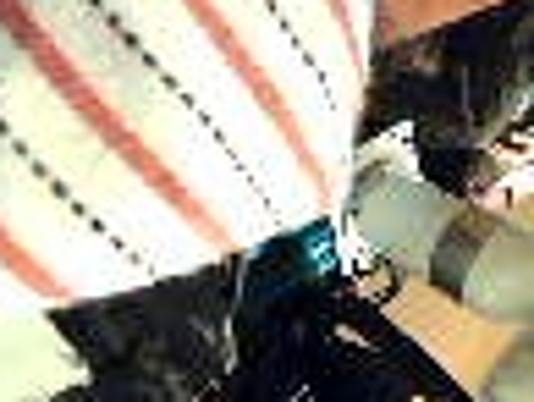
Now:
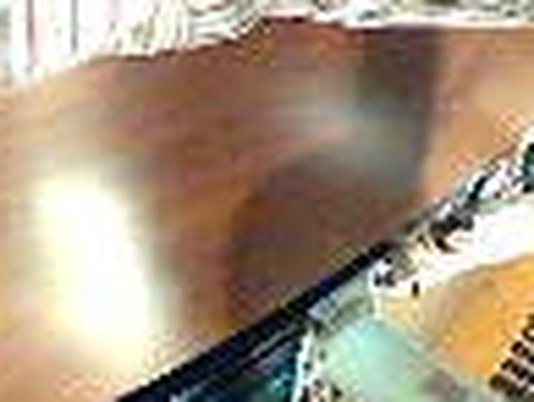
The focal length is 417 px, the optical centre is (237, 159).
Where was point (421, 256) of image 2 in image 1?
[506, 158]
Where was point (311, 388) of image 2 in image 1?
[360, 260]
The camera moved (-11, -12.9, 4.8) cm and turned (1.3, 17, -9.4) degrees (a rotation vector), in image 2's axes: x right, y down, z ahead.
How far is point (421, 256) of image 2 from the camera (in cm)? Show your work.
Same point in image 1: (506, 158)
Lens distortion: too large to triangulate
Depth ≈ 91.3 cm
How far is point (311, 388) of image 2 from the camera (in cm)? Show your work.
Same point in image 1: (360, 260)
Lens distortion: too large to triangulate
Depth ≈ 45.9 cm
